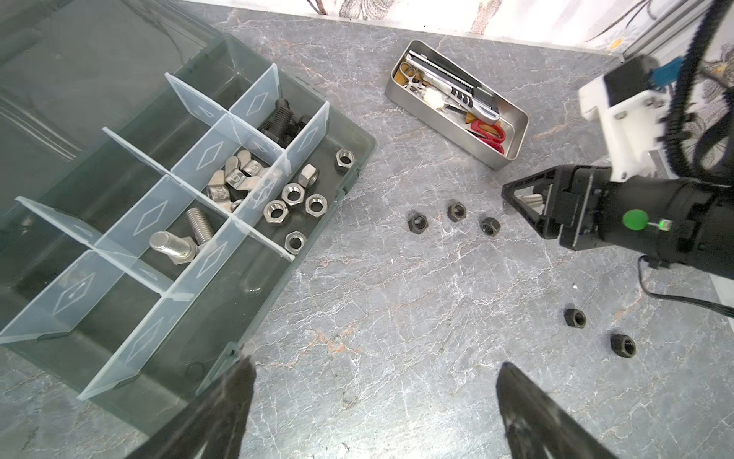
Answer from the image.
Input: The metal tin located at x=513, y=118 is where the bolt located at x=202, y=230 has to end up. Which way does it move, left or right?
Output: right
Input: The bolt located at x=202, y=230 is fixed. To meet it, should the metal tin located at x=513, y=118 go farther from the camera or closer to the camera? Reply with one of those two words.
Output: closer
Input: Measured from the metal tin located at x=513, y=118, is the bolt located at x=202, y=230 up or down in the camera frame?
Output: down
